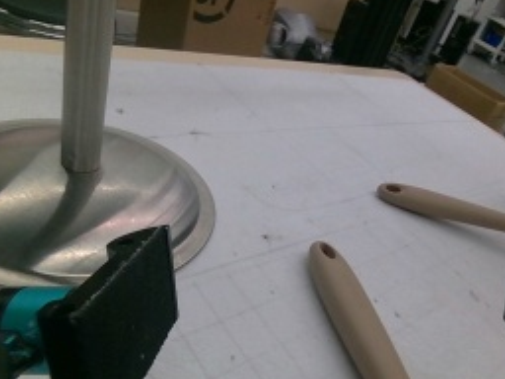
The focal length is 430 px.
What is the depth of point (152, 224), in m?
0.234
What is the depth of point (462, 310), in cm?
28.4
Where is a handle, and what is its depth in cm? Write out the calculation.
Position in the image: (350, 310)
Endpoints: (358, 368), (393, 349)
Span in the image = √((393 − 358)² + (368 − 349)²) = 40 px
Real span ≈ 1.9 cm
Depth = focal length × real span ÷ span in the image = 430 × 1.9 ÷ 40 = 20.4 cm
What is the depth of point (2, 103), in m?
0.282
